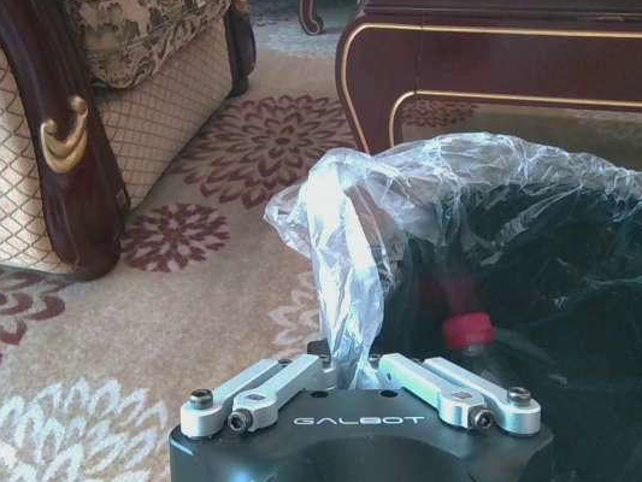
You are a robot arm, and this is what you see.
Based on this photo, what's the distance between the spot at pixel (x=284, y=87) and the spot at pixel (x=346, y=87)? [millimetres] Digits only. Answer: 850
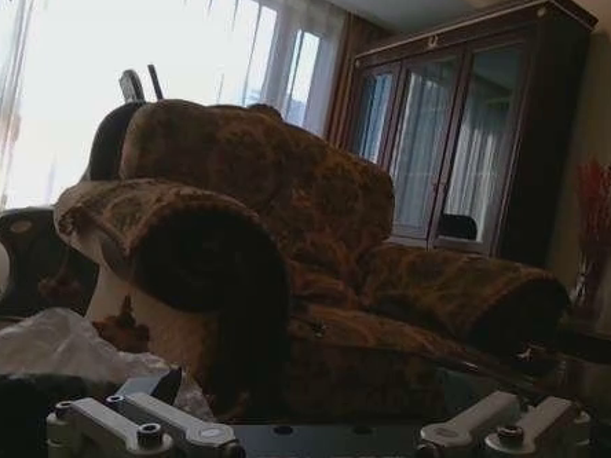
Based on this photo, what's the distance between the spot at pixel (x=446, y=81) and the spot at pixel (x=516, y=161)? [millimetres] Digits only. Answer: 772
